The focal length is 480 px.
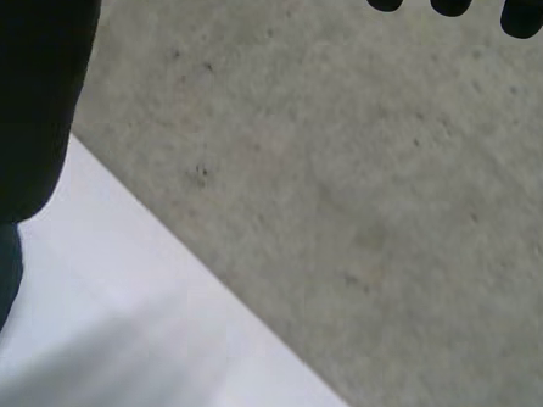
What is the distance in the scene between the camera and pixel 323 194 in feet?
1.73

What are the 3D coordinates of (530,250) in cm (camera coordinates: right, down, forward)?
(27.2, 4.9, 49.0)

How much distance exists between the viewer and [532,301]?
1.629 feet

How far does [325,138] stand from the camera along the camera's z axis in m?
0.52

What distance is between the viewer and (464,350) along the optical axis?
519mm

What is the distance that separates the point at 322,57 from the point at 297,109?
60mm

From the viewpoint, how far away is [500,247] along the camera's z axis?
1.626ft

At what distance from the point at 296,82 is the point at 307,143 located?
0.07m

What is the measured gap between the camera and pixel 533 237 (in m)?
0.49

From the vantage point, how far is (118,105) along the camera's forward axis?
0.56 metres

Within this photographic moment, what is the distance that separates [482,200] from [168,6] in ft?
1.32

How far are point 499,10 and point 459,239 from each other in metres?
0.24

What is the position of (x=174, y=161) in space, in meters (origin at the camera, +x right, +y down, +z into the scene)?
(-0.110, -0.049, 0.556)

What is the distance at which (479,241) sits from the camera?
49.9 cm

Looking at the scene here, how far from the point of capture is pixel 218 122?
1.768 ft

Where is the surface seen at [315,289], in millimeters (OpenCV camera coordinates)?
(51, 96, 543)

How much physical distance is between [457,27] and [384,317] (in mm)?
319

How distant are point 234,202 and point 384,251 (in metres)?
0.17
